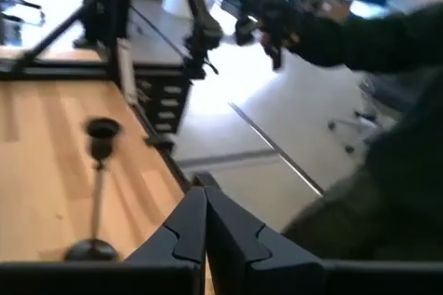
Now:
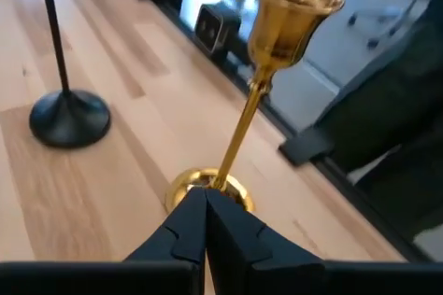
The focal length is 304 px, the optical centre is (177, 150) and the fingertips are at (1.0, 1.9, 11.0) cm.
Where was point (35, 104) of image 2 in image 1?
[66, 249]
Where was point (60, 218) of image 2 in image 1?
out of view
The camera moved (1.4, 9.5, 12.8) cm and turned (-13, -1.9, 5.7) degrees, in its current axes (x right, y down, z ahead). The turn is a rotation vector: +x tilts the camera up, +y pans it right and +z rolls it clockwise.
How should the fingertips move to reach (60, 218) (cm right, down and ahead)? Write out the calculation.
Match in image 1: out of view, so can't triangulate
Depth by eye ≈ 22.9 cm
Right of the camera = (x - centre x) * depth / focal length = (60 - 177) * 22.9 / 304 = -8.8 cm
Down from the camera = (y - centre y) * depth / focal length = (218 - 150) * 22.9 / 304 = 5.1 cm
From the fingertips = (right, down, depth) - fingertips = (-8.8, 5.1, 22.9) - (1.0, 1.9, 11.0) = (-9.8, 3.2, 11.9) cm
Is that point where the fingertips would close? no
